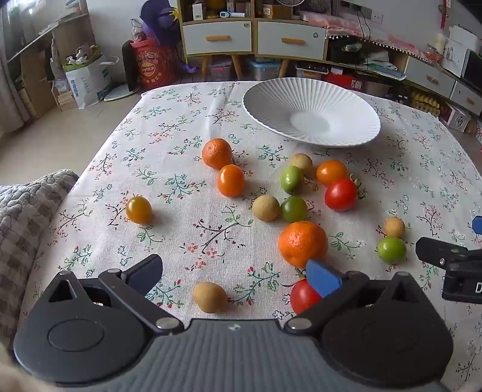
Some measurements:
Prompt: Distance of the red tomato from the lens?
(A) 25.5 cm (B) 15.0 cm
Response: (B) 15.0 cm

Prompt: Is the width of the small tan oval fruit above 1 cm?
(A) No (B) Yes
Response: (B) Yes

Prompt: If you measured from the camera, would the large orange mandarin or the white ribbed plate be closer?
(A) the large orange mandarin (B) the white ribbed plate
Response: (A) the large orange mandarin

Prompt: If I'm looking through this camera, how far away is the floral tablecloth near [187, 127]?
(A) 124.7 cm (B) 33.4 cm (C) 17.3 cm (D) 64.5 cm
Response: (B) 33.4 cm

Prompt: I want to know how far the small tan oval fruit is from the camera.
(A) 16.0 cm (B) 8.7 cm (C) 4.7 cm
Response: (A) 16.0 cm

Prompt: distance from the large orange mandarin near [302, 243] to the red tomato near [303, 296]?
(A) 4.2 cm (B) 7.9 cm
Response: (A) 4.2 cm

